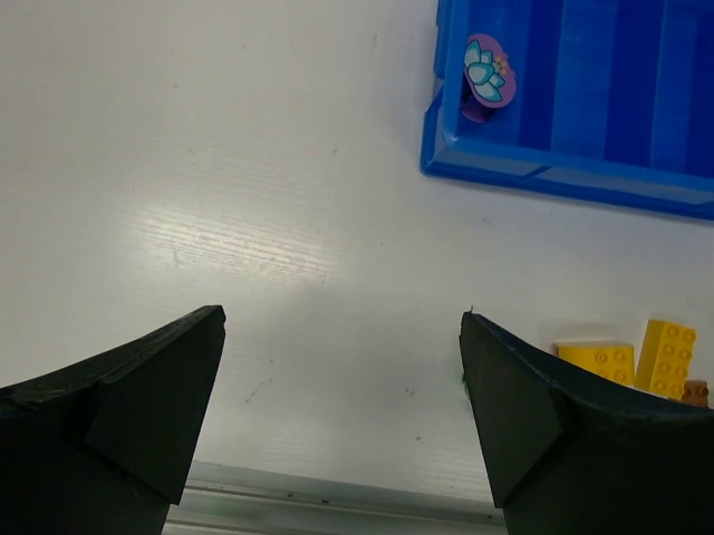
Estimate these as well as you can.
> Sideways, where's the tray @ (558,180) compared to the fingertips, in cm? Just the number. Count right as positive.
16.6
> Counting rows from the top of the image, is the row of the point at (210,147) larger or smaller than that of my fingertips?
smaller
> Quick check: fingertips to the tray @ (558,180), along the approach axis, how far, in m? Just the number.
0.198
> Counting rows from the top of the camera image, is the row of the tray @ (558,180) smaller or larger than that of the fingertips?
smaller
